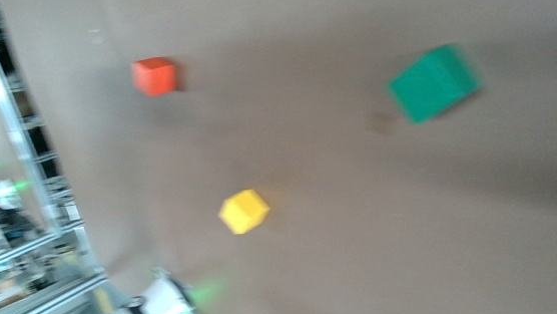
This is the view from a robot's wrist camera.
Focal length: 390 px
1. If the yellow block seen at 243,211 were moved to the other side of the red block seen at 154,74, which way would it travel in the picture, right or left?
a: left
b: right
a
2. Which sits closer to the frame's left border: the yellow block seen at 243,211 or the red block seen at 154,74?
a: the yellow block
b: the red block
b
